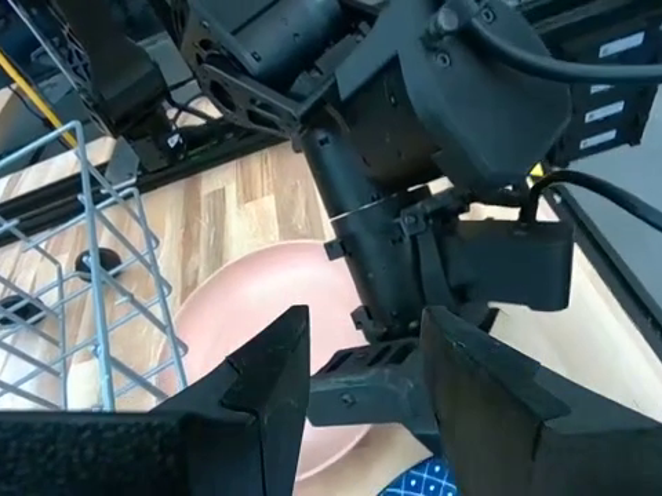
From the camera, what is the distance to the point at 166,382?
1.157 ft

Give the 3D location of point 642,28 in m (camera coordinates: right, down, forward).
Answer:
(0.325, -0.231, 0.478)

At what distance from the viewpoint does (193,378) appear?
1.153 ft

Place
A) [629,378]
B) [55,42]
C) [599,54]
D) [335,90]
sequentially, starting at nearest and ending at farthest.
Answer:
[335,90]
[629,378]
[55,42]
[599,54]

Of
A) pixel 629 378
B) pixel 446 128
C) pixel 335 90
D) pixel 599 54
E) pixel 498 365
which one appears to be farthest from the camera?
pixel 599 54

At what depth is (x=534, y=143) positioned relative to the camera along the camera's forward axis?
15.6cm

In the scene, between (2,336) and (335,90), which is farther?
(2,336)

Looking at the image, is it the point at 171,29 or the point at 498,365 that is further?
the point at 171,29

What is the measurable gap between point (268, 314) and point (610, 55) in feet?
1.515

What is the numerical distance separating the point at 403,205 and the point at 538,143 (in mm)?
62

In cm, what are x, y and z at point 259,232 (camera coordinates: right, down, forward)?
(-7.2, -1.6, 44.8)

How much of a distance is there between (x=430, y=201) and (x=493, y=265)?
37 mm

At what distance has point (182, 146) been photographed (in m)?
0.550

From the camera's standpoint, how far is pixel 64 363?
0.391 meters

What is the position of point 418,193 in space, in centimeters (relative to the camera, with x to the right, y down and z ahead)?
(3.9, -2.4, 20.0)

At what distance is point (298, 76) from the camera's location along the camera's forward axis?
199 mm

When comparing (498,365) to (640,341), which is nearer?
(498,365)

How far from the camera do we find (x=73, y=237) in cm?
54.1

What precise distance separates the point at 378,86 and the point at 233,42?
0.232ft

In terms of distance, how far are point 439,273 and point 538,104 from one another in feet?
0.255

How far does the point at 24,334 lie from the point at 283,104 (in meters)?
0.433

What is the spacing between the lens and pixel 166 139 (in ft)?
1.726

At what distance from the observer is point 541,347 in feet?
0.982
